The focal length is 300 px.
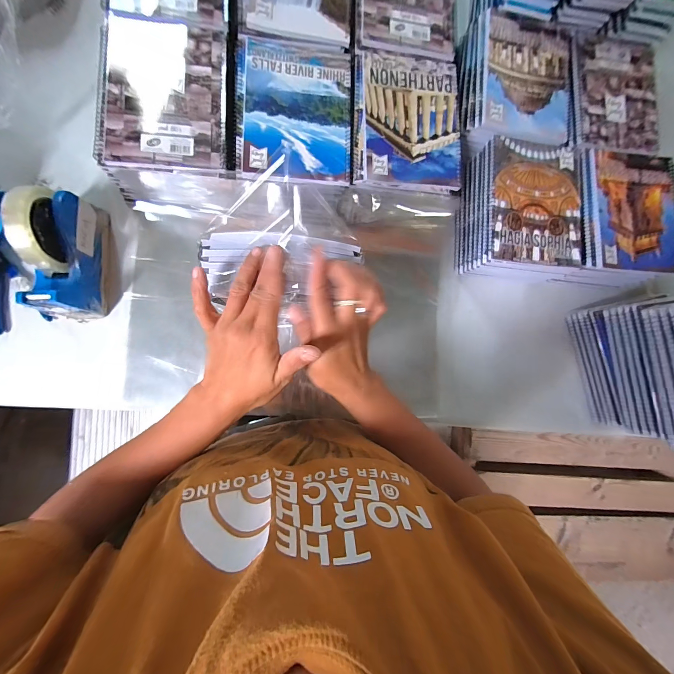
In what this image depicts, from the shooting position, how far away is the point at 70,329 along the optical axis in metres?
0.435

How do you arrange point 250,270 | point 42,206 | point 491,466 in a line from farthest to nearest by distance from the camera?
point 491,466 → point 42,206 → point 250,270

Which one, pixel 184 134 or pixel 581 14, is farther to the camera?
pixel 581 14

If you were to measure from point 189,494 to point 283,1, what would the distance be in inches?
24.80

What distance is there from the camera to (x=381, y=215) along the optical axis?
0.484m

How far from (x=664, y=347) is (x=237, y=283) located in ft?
1.829

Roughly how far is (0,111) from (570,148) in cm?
81.5

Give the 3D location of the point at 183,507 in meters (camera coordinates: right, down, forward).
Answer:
(-0.112, 0.124, 0.217)

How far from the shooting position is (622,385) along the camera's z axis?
1.552 ft

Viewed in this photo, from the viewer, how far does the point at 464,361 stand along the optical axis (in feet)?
1.682

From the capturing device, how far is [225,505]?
21.9 cm

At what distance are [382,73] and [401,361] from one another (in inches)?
17.47

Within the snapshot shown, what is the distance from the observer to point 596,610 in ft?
0.605

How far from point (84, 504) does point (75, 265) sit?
0.306 meters

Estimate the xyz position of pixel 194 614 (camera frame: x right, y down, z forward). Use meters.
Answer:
(-0.074, 0.145, 0.155)

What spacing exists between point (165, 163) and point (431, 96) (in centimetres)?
39.3

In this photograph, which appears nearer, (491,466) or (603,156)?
(603,156)

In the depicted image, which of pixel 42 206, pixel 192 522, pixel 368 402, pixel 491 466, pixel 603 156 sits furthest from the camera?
pixel 491 466

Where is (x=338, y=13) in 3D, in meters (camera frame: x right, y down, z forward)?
(0.003, -0.473, 0.436)

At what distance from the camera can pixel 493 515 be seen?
26.5cm

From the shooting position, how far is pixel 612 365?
483mm

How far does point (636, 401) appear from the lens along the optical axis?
17.95 inches

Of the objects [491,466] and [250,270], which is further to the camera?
[491,466]
